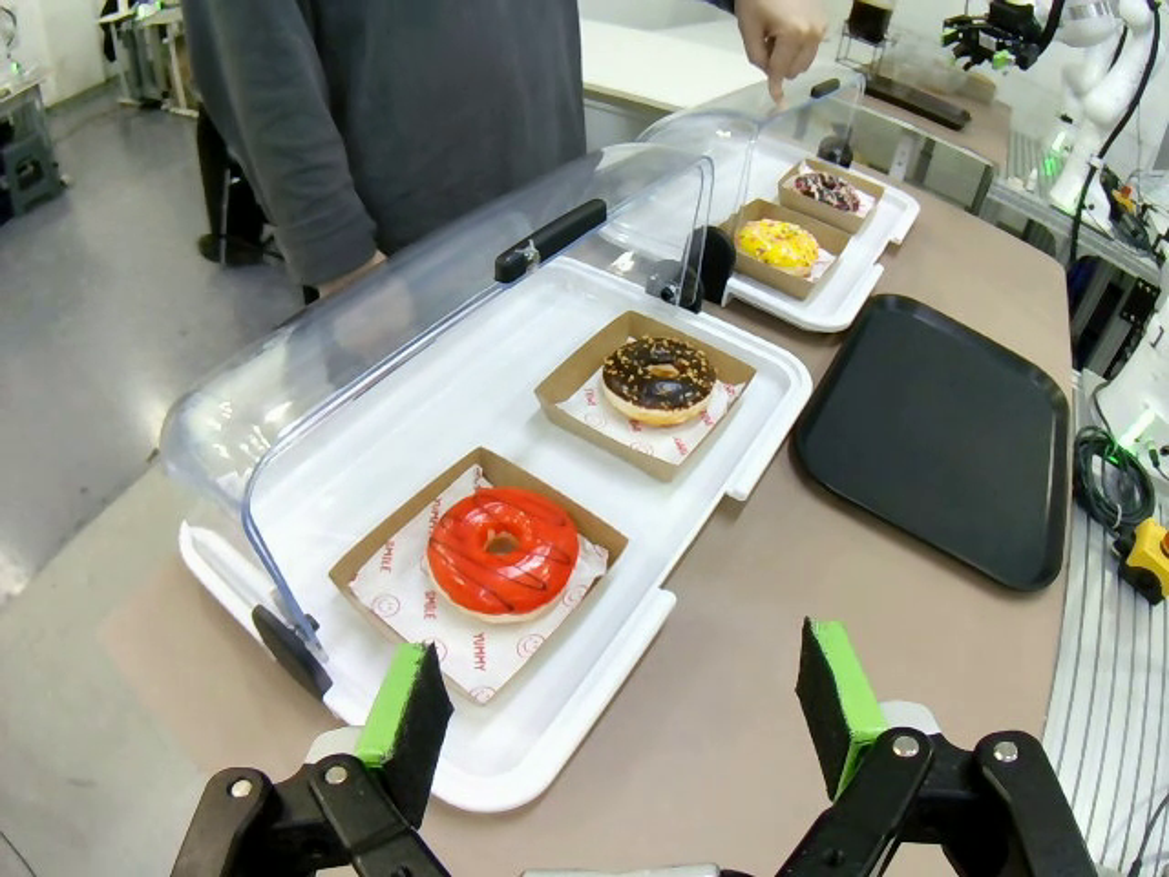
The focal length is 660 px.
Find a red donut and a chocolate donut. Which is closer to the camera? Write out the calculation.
Red donut: at (505, 547), depth ≈ 41.3 cm
Chocolate donut: at (660, 379), depth ≈ 53.3 cm
Depths: 41.3 < 53.3
Answer: red donut
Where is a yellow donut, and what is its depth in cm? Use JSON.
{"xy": [780, 245], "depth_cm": 69.2}
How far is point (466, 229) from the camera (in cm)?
37.7
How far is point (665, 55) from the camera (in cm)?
136.7
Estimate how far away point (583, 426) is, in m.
0.494
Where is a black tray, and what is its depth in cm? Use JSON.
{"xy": [932, 428], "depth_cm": 56.4}
